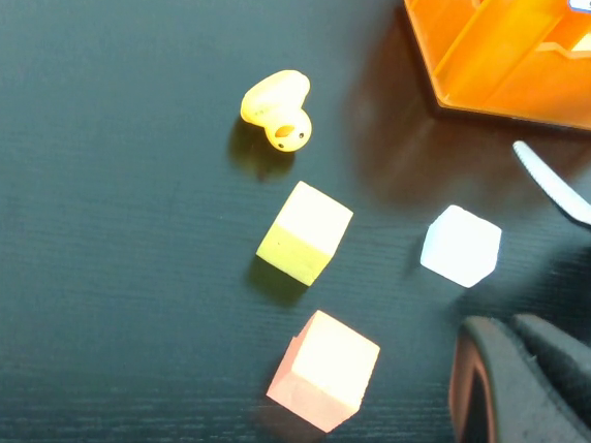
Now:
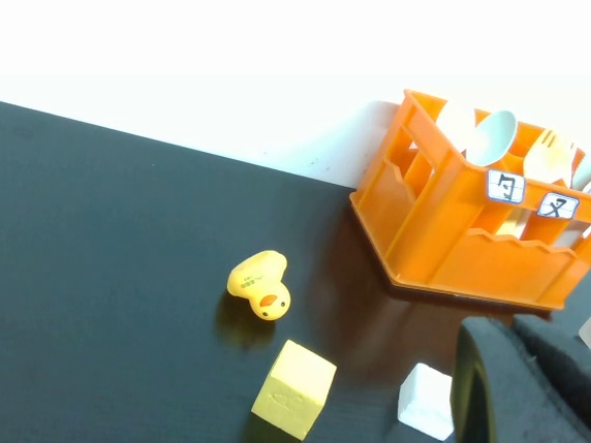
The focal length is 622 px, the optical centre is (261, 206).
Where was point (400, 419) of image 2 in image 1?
[422, 263]
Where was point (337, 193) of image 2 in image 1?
out of view
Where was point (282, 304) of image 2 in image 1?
[300, 135]
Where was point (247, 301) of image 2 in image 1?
[262, 129]
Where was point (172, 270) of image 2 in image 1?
[179, 89]
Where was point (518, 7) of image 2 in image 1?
out of view
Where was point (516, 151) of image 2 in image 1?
out of view
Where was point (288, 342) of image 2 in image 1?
[300, 184]
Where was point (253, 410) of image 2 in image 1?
[258, 254]
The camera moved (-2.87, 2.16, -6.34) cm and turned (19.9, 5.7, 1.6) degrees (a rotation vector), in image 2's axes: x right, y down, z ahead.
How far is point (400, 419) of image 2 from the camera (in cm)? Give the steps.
Same point in image 1: (422, 263)
Lens distortion: small
Without the rotation = (422, 263) rotated by (-19.9, -5.7, -1.6) degrees = (374, 490)
Parallax in y = 490 - 419 = 71 px
Pixels from centre = 490 - 206 = 284 px
Depth = (focal length * move down - pixels from centre * move ahead) / parallax = (622 * 2.16 - 284 * (-6.34)) / 71 = (1343.52 - (-1800.56)) / 71 = 3144.08 / 71 = 44.3 cm
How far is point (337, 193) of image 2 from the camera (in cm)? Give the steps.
Same point in image 1: out of view, so can't triangulate
Depth: about 68.1 cm
